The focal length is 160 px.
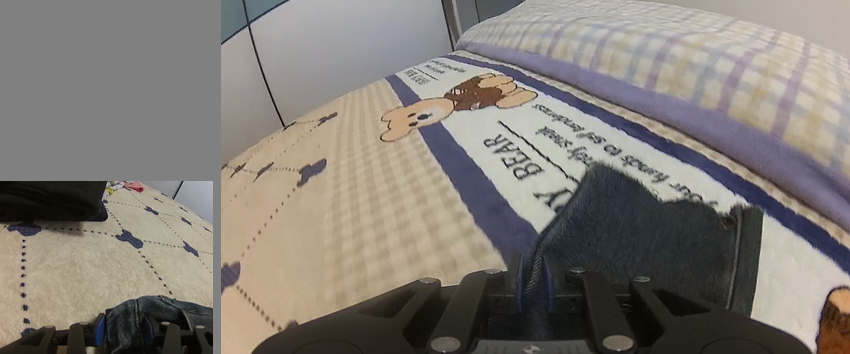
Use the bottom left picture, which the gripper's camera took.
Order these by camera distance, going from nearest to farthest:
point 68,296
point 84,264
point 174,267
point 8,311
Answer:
1. point 8,311
2. point 68,296
3. point 84,264
4. point 174,267

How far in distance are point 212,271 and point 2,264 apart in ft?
1.499

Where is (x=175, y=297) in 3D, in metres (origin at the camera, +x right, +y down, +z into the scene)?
(0.107, 0.046, 0.229)

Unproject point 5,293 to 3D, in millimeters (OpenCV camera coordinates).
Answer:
(-111, 26, 146)

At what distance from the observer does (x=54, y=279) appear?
0.185m

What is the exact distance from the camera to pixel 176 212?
0.690m

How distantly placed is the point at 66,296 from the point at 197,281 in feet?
0.848

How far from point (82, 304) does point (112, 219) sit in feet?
0.862

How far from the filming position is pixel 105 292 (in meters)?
0.196

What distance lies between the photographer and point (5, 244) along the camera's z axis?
20.0 centimetres

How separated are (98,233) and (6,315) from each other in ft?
0.726

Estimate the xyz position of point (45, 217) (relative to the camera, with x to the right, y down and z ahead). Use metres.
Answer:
(-0.107, -0.087, 0.255)

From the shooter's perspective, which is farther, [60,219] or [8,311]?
[60,219]

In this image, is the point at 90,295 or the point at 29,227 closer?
the point at 90,295

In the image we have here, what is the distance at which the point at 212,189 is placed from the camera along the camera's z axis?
114.1 centimetres

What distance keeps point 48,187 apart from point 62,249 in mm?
96

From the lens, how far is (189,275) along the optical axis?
29.5cm

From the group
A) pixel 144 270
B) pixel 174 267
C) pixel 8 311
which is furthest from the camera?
pixel 174 267

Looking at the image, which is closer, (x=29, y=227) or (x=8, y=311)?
(x=8, y=311)

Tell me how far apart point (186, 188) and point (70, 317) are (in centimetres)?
158.2

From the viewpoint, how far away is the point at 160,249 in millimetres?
338

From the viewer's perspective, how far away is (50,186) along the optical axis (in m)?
0.201

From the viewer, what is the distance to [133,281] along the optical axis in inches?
9.05
